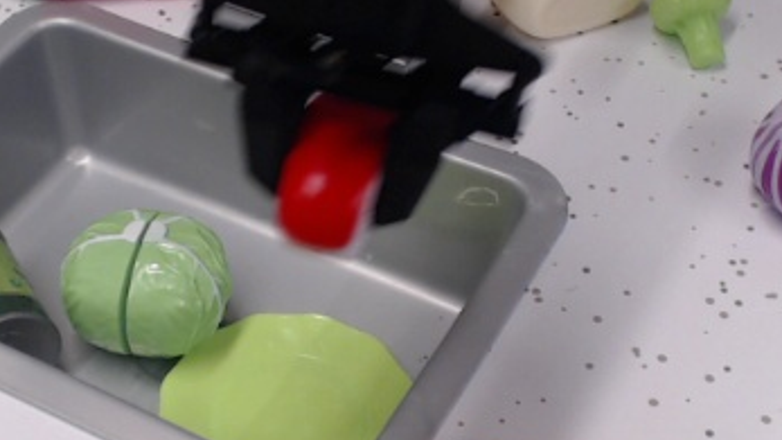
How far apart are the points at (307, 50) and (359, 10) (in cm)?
3.4
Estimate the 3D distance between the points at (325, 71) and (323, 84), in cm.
0.5
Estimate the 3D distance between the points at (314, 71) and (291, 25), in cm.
2.0
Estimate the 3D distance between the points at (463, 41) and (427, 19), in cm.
1.3
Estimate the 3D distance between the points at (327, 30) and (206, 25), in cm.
4.0
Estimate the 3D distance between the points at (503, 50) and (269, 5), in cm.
6.6
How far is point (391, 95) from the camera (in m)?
0.39
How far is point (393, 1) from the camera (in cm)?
36.2
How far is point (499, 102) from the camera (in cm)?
39.3
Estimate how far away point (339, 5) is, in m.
0.37
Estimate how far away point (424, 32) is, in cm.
38.0
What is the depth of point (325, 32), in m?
0.37
